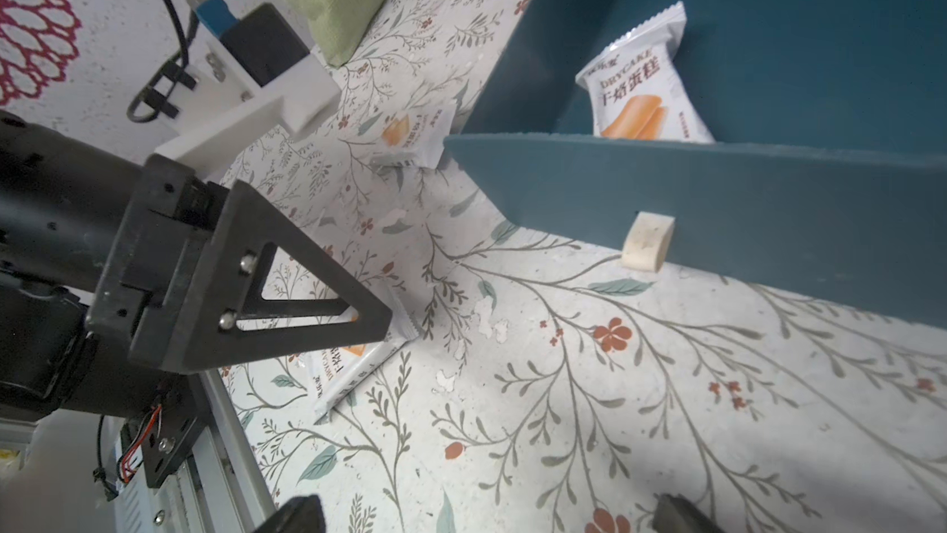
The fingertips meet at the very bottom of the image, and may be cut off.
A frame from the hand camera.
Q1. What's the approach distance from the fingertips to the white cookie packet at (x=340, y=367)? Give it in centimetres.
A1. Roughly 13.3 centimetres.

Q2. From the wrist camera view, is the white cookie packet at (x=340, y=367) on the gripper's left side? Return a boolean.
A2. True

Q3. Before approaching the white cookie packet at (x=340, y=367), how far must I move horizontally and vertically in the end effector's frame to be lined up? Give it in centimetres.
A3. 9.4 centimetres left and 5.0 centimetres down.

